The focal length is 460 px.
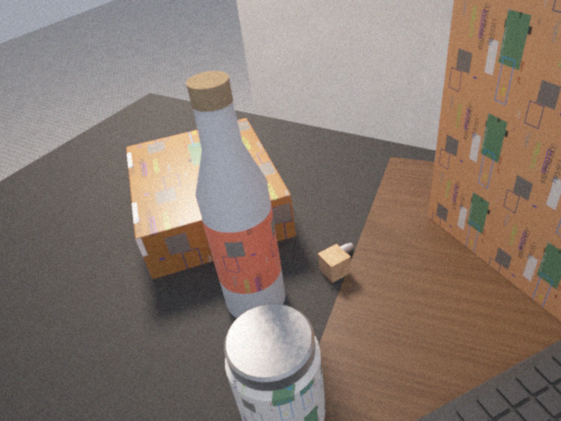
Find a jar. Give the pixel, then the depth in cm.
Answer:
(275, 366), 28.6 cm

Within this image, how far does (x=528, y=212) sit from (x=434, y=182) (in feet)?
0.39

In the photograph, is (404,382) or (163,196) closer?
(404,382)

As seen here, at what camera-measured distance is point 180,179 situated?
53.6 cm

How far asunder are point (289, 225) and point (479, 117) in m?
0.23

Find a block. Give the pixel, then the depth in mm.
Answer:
[334, 263], 452 mm

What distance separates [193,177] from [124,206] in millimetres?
132

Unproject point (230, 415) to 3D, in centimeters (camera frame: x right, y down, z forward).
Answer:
(-4.1, 16.5, 37.0)

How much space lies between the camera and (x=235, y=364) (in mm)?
290

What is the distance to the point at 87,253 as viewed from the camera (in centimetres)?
54.6

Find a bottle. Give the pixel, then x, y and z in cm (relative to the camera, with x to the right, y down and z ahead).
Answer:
(233, 201), at (-3.6, -0.7, 35.2)

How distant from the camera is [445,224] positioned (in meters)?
0.50

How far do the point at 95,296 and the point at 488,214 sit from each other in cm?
40.8

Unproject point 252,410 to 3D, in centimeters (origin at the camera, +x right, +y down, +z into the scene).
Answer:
(-1.9, 13.2, 30.4)

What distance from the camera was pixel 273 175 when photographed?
520 mm

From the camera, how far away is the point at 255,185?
0.36 meters

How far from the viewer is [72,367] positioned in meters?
0.42

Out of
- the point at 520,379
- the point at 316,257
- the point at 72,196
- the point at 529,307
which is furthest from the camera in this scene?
the point at 72,196

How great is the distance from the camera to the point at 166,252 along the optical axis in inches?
19.01

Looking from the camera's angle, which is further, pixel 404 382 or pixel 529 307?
pixel 529 307
